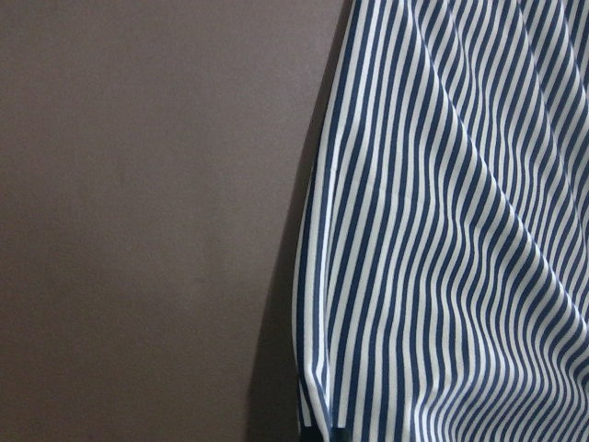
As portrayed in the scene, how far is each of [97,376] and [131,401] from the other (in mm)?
14

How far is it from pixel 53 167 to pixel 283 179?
0.083 m

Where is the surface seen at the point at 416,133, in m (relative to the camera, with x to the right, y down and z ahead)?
(0.057, -0.042, 0.201)

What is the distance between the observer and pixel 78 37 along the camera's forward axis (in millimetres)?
148

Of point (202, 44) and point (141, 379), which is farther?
point (202, 44)

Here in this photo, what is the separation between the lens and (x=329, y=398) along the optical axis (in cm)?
17.0

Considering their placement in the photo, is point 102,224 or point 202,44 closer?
point 102,224

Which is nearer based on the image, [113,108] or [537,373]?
[113,108]

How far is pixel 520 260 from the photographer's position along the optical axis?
0.712 ft

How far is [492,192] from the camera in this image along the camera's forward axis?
20.9 cm

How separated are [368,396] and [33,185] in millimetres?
145

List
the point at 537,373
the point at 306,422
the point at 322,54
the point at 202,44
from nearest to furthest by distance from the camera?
1. the point at 306,422
2. the point at 202,44
3. the point at 322,54
4. the point at 537,373

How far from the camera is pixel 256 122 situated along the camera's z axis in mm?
173

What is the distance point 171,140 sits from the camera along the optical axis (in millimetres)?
158

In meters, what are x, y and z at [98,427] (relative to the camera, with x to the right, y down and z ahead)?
(-0.064, 0.067, 0.139)

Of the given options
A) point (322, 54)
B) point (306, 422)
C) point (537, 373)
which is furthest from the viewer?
point (537, 373)

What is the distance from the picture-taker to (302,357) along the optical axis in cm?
15.4

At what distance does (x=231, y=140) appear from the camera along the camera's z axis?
16.8cm

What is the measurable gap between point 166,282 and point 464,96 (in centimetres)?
17.1

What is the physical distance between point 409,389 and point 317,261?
68mm

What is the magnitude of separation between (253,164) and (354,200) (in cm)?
4.6

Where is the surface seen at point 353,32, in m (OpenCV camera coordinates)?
(0.027, -0.086, 0.193)

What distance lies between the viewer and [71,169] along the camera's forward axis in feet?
0.470
